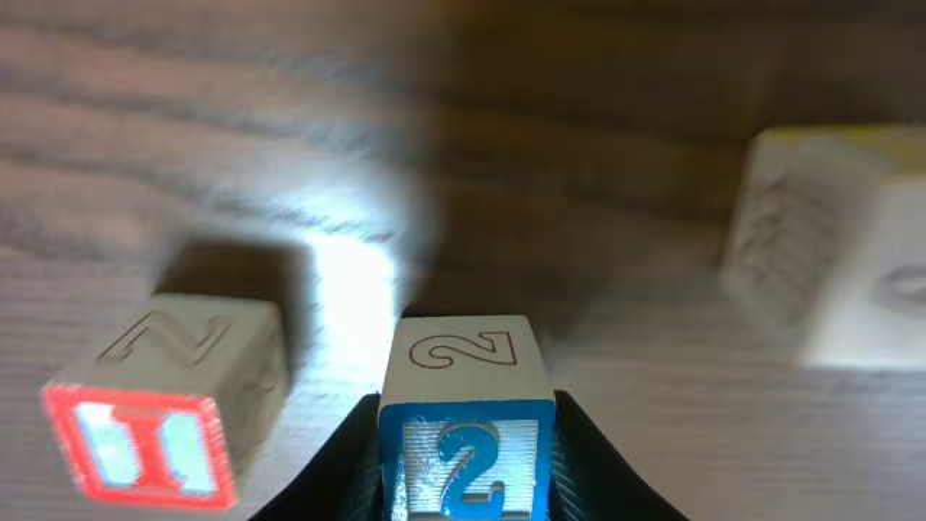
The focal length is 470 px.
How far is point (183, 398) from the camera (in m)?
0.078
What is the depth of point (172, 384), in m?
0.080
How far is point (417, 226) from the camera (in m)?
0.095
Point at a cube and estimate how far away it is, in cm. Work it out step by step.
Location: (468, 407)
Opposite edges: (379, 418), (553, 417)
Size in pixels = √((553 − 379)² + (418 − 417)²) = 174 px
True size ≈ 2.8 cm
Depth = focal length × true size / size in pixels = 470 × 2.8 / 174 = 7.6 cm
